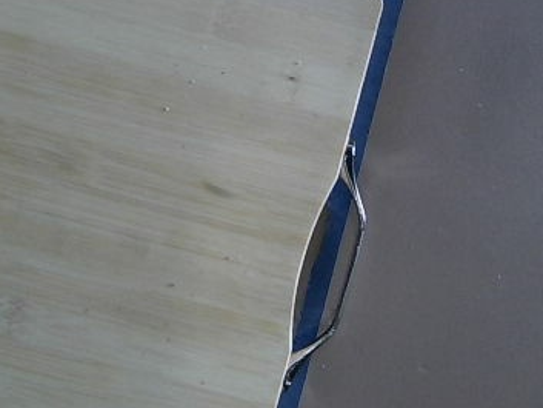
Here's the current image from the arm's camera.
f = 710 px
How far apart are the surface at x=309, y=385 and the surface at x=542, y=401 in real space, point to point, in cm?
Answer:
11.1 cm.
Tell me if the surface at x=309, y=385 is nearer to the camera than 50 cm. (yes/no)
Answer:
Yes.
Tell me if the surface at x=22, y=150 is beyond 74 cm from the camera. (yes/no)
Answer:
No.
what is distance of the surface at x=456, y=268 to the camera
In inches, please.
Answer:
13.1 in.
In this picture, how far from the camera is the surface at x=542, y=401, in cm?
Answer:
34.2 cm.
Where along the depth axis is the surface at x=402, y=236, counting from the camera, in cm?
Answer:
33.1 cm.
